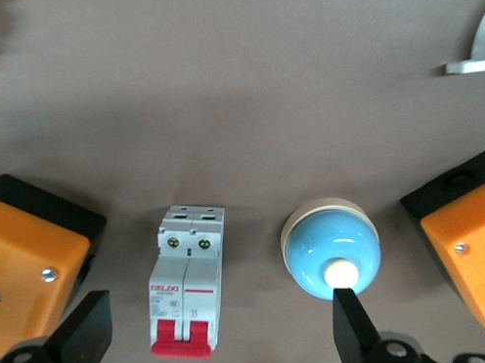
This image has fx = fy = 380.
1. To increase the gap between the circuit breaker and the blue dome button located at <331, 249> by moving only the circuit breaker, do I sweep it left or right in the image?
Left
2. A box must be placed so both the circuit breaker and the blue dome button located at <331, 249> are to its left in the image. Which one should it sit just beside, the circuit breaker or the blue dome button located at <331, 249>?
The blue dome button
